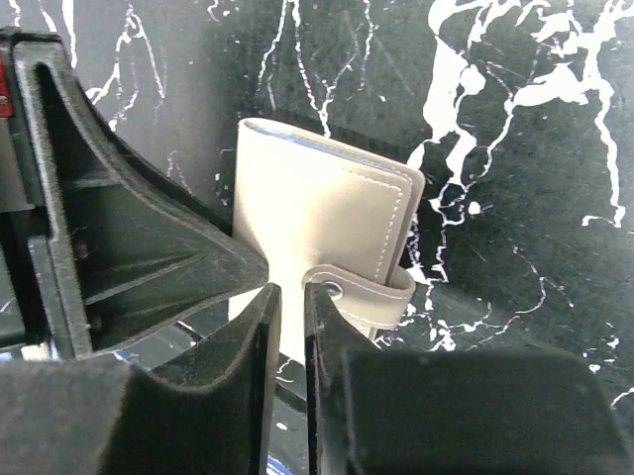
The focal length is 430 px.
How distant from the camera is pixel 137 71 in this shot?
0.209 meters

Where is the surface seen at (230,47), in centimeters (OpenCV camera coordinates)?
(-3.6, -7.9, 17.7)

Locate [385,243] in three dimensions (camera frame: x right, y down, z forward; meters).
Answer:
(0.025, 0.002, 0.157)

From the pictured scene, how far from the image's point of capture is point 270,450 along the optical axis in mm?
290

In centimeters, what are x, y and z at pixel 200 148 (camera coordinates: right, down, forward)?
(-5.7, -4.3, 20.9)

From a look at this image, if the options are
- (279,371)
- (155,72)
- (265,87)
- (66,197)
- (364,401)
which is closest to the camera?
(364,401)

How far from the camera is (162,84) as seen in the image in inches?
8.03

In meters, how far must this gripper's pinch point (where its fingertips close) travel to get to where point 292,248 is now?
0.035

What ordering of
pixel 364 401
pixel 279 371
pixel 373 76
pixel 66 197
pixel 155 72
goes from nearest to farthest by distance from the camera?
1. pixel 364 401
2. pixel 66 197
3. pixel 373 76
4. pixel 155 72
5. pixel 279 371

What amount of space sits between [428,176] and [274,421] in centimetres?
19.6

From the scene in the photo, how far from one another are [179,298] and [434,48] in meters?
0.131

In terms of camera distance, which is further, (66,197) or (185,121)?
(185,121)

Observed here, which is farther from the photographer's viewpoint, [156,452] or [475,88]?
[475,88]

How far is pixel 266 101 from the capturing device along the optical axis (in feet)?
0.589

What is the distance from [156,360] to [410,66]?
277 millimetres

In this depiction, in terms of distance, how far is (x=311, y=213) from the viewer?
0.168 m

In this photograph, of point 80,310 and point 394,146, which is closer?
point 80,310

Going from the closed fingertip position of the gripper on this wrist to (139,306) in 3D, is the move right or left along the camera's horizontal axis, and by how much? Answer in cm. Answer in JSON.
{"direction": "left", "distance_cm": 5.9}

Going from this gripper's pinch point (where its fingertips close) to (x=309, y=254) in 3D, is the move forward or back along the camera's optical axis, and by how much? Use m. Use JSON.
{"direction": "forward", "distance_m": 0.028}

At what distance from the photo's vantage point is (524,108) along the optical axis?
134mm

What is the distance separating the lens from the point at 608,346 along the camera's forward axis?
149mm

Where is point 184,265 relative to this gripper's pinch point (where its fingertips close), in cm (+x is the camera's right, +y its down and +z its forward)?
(-4.1, -0.8, 1.5)

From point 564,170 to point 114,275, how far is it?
15.3cm

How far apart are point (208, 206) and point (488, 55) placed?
0.146m

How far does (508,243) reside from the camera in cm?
15.3

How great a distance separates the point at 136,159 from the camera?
174mm
